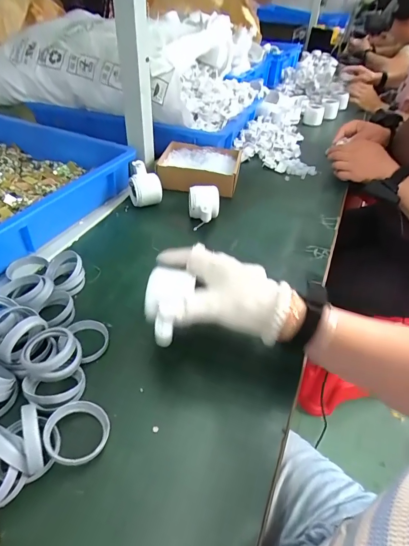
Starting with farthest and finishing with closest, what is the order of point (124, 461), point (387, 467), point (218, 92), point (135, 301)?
point (387, 467) > point (218, 92) > point (135, 301) > point (124, 461)

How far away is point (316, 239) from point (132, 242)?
0.328 m

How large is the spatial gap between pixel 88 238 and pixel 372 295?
700 millimetres

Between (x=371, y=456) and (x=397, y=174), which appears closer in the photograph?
(x=397, y=174)

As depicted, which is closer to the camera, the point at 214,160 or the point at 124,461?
the point at 124,461

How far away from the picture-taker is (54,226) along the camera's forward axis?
65.4 cm

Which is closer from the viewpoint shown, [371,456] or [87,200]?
[87,200]

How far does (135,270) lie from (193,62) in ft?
2.437

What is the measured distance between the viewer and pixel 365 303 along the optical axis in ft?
2.908

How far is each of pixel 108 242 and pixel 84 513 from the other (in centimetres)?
39.6

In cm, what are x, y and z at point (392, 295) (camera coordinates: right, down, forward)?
(47.6, 5.8, 86.2)

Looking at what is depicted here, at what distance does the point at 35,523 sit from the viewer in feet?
0.934

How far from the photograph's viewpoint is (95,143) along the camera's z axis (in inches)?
29.43

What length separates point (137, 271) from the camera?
553mm

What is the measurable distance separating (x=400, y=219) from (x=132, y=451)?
0.700 metres

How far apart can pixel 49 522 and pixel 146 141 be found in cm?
66.1

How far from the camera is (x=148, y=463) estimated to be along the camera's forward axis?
1.050 ft

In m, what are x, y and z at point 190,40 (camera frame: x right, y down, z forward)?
(-0.037, -0.624, 0.916)

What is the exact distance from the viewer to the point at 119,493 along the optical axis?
0.988 feet

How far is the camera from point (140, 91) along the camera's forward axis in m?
0.669

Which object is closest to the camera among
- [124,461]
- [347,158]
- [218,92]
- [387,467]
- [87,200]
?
[124,461]

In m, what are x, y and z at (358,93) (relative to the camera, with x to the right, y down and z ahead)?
(0.627, -0.727, 1.385)

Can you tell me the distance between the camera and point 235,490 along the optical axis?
12.07 inches
